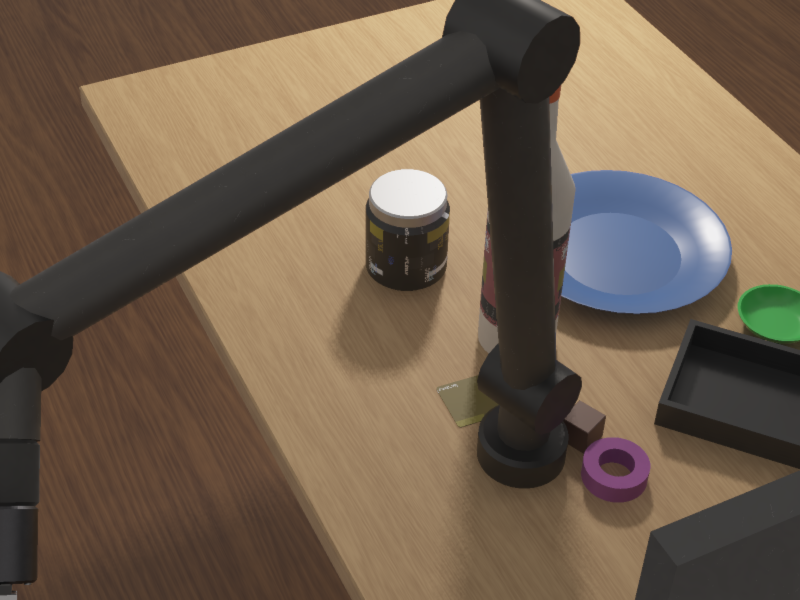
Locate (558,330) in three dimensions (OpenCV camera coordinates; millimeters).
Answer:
(156, 30, 1354)

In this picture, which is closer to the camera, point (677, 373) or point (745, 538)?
point (745, 538)

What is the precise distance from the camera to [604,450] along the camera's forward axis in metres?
1.217

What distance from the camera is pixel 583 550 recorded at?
3.807 feet

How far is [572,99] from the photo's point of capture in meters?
1.643

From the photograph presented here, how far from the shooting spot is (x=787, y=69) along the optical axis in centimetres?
313.2

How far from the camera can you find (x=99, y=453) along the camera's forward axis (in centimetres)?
226.6

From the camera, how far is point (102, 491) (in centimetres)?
220.8

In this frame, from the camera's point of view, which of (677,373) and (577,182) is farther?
(577,182)

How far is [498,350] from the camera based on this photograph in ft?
3.803

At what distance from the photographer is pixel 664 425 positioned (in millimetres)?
1262

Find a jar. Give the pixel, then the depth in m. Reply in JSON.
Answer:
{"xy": [407, 230], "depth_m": 1.333}

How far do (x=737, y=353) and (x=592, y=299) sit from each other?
5.87 inches

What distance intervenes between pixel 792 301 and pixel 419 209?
386 millimetres

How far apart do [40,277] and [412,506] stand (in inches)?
17.05

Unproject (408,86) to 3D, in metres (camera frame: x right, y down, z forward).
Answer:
(0.005, -0.134, 0.867)

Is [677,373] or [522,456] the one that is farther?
[677,373]

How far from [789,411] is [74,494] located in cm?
129.5
